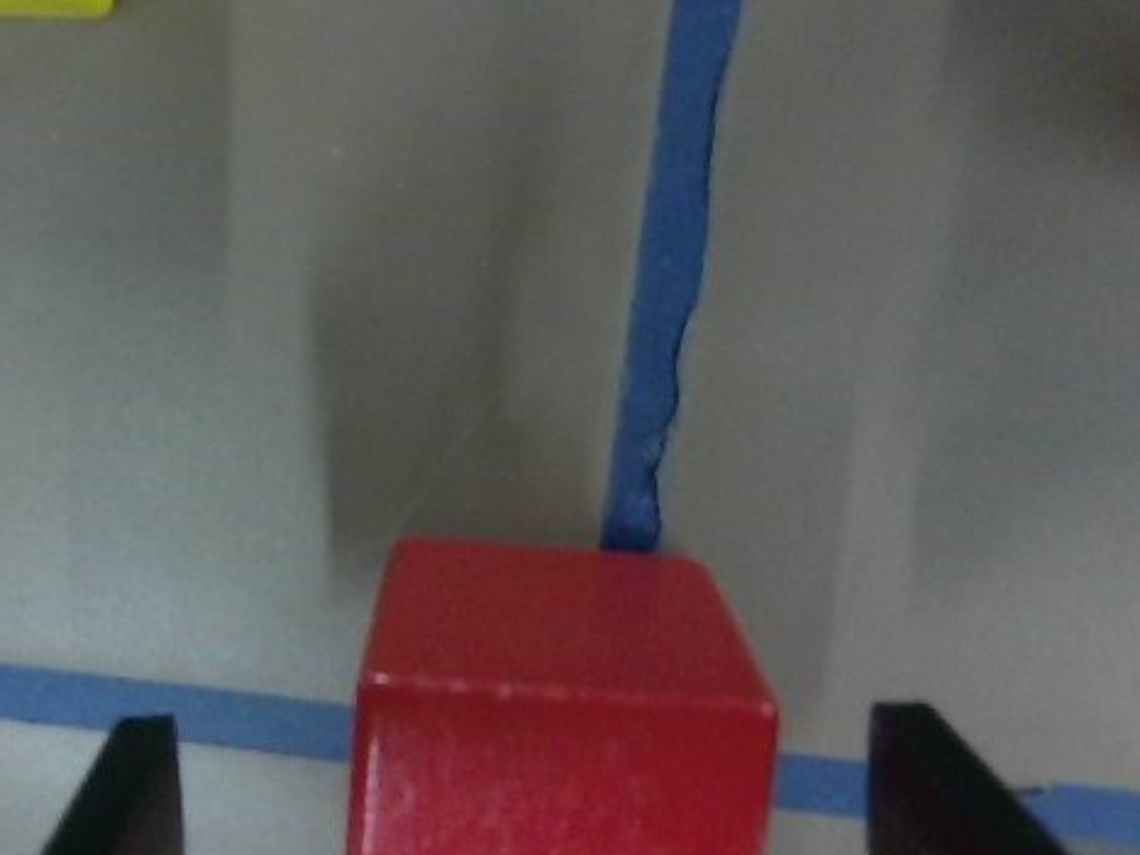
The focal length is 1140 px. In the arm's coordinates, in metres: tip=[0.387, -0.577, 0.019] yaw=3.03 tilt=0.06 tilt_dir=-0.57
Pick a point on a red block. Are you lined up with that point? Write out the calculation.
Red block: pixel (560, 731)
Spot straight below the gripper: (515, 733)
Error right in the picture ≈ 0.005 m
Error up in the picture ≈ 0.014 m
Picture right, in the arm's axes = (cos(yaw), sin(yaw)) = (cos(3.03), sin(3.03)) = (-0.994, 0.111)
Picture up, in the arm's axes = (-sin(yaw), cos(yaw)) = (-0.111, -0.994)
Move = error right · picture right + error up · picture up = 0.005 · (-0.994, 0.111) + 0.014 · (-0.111, -0.994) = (-0.007, -0.013) m
Target = tip + move = (0.387, -0.577) + (-0.007, -0.013) = (0.380, -0.590) m
Distance to move = √((-0.007)² + (-0.013)²) = 0.015 m
Lined up (within 0.02 m)? 0.015 < 0.02, so yes
